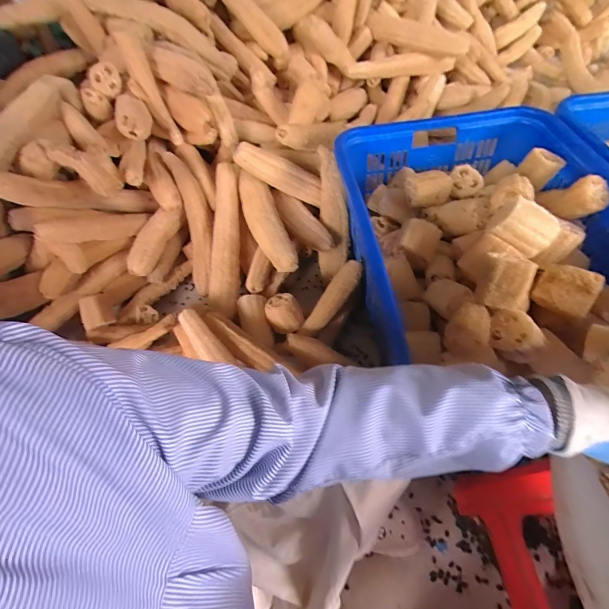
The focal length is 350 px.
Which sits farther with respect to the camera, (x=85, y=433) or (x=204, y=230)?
(x=204, y=230)

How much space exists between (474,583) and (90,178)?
1.270 meters

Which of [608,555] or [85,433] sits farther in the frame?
[608,555]

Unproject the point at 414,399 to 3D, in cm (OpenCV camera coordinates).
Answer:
(8.9, 7.7, 28.1)

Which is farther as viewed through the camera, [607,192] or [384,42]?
[384,42]

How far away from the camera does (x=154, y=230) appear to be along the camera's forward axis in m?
1.082

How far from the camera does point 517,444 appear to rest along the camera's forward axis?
0.914ft

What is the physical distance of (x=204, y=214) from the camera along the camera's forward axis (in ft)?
3.609

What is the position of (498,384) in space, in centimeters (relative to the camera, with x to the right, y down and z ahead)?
(15.4, 6.4, 27.5)

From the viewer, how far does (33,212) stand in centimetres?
94.5

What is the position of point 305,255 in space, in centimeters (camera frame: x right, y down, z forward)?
(0.4, -16.6, 117.1)

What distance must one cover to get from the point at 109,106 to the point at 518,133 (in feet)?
3.966

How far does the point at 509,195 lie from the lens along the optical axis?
0.743 metres

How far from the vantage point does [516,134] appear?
3.283 ft

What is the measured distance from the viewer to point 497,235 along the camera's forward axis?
0.689 meters

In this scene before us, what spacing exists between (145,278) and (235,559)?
95.6cm

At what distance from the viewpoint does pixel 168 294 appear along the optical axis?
3.749 feet

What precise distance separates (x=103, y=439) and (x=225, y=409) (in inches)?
3.11

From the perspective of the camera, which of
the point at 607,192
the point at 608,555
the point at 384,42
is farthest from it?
the point at 384,42

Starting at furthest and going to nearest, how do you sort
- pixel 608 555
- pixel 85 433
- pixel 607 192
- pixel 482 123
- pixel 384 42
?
pixel 384 42 → pixel 482 123 → pixel 607 192 → pixel 608 555 → pixel 85 433

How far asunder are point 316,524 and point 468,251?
1.964 ft

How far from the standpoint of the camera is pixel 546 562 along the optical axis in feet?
2.228

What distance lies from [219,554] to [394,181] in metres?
1.011
